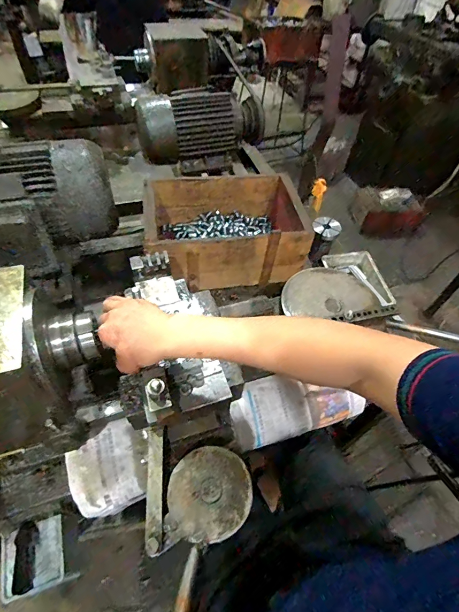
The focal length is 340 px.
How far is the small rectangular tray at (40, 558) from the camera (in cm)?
54.3
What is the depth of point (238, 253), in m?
0.745
